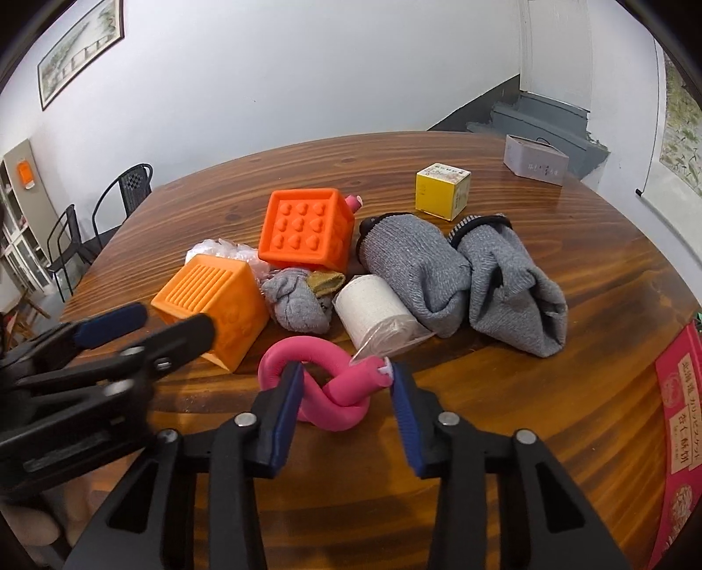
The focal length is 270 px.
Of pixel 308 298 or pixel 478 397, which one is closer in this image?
pixel 478 397

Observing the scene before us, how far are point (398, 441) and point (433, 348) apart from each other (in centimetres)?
6.3

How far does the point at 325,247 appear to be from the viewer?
0.551ft

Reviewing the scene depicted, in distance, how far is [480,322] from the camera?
5.70 inches

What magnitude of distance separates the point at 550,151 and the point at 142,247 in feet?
2.223

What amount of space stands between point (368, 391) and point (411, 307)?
0.173ft

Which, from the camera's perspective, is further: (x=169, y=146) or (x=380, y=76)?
(x=169, y=146)

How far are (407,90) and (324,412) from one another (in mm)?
1873

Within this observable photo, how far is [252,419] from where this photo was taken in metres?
0.076

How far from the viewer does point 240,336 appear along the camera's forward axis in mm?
164

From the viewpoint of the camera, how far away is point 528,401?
125mm

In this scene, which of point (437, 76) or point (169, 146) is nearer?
point (437, 76)

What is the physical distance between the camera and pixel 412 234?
16.8 centimetres

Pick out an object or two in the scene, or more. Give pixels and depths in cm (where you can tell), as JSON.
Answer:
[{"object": "red box", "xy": [679, 421]}, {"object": "pink twisted foam curler", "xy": [333, 386], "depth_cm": 12.3}, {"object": "balled grey sock", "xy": [294, 302], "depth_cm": 16.2}, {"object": "grey box", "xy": [535, 159], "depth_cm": 32.0}, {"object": "white wrapped roll", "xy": [377, 311], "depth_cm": 14.1}, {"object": "yellow box", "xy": [443, 190], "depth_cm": 24.0}]

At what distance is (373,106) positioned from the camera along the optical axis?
138.7 centimetres

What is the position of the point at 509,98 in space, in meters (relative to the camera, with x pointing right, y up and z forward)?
(1.203, 1.472, 1.271)

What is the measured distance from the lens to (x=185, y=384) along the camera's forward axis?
159mm

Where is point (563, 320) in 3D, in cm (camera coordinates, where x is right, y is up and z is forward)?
(13.3, -1.3, 12.4)
